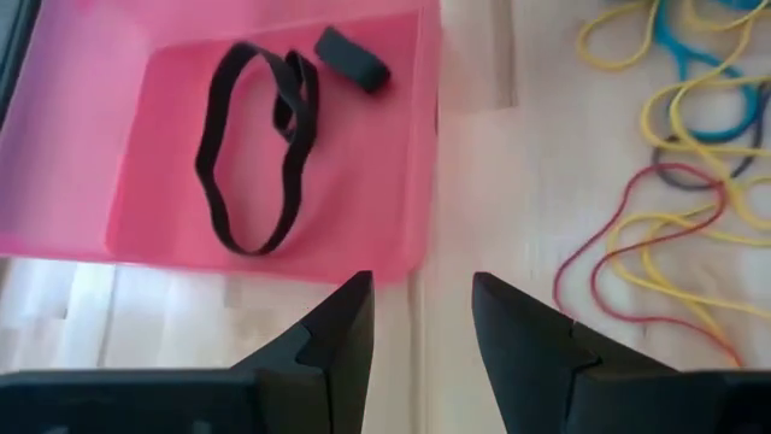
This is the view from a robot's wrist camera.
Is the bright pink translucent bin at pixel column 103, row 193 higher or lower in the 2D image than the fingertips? higher
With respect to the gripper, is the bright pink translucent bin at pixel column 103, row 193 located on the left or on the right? left
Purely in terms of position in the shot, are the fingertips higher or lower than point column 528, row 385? higher
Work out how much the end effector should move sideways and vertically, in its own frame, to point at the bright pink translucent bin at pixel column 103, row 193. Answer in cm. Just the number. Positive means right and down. -21.5, 2.1
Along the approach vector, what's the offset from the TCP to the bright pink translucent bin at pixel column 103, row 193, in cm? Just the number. 16.9
